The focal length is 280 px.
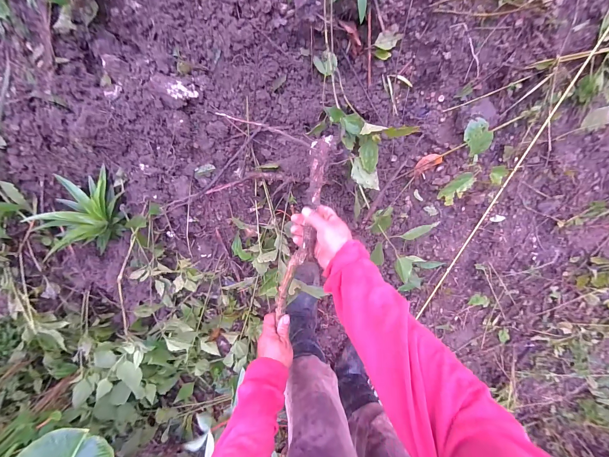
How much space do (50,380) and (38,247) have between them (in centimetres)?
49.5

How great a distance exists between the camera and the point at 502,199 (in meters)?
0.832

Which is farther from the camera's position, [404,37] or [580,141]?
[580,141]

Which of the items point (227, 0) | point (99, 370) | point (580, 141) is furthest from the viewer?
point (99, 370)

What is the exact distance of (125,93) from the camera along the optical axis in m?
0.646

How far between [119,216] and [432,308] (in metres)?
1.100

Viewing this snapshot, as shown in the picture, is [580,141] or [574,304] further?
[574,304]

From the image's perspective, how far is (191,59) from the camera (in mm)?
650

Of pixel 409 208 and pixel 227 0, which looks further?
pixel 409 208

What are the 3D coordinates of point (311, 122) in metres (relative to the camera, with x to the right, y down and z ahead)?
(0.019, -0.271, 0.705)

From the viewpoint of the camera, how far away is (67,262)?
34.17 inches

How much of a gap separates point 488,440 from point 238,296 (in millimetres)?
791

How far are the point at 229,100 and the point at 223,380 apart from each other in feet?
3.186

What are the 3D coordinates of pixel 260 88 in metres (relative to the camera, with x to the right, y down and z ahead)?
(-0.106, -0.340, 0.670)

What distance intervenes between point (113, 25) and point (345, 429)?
1.027 meters

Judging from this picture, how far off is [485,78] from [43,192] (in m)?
1.211

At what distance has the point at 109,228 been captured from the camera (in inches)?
33.43

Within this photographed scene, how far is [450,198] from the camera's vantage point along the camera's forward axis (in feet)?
2.015

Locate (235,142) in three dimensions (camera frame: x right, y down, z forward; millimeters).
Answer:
(-188, -234, 748)

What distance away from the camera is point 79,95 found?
638 mm

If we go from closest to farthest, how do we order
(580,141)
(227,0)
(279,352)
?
(279,352) → (227,0) → (580,141)

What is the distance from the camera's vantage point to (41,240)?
811 millimetres

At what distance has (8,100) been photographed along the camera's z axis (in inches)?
26.28
